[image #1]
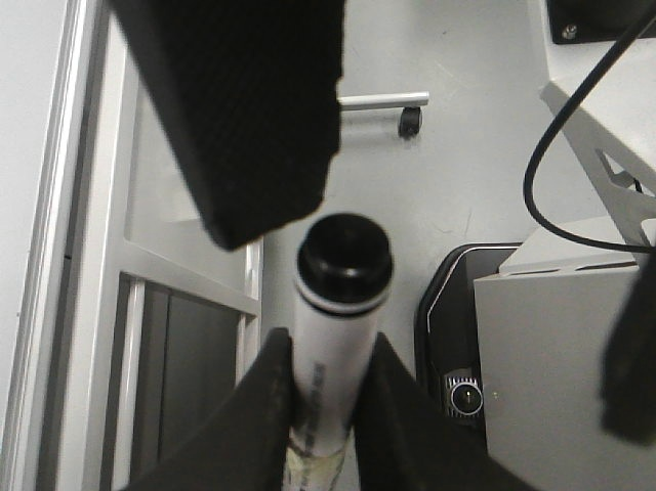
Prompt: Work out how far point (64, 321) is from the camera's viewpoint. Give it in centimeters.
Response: 25.7

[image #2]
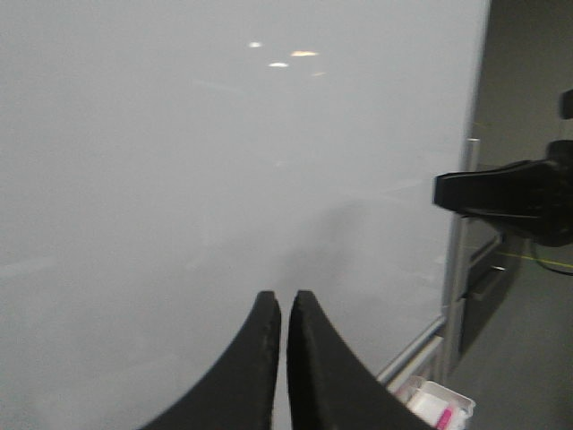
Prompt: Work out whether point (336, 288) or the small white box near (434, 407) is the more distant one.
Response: small white box near (434, 407)

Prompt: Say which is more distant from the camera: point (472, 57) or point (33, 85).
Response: point (472, 57)

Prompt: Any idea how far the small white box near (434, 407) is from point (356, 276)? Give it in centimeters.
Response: 37.1

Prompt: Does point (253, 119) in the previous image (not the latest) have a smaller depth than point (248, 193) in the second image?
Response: yes

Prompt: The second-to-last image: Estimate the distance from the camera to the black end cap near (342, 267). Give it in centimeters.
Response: 7.4

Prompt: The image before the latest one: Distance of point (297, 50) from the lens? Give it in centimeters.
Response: 6.3

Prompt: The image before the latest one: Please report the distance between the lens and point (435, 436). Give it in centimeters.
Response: 7.5

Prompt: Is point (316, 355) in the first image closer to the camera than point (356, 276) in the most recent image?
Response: yes

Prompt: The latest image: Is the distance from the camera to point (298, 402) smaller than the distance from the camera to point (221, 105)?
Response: yes

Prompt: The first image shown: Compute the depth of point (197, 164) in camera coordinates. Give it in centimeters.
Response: 6.3

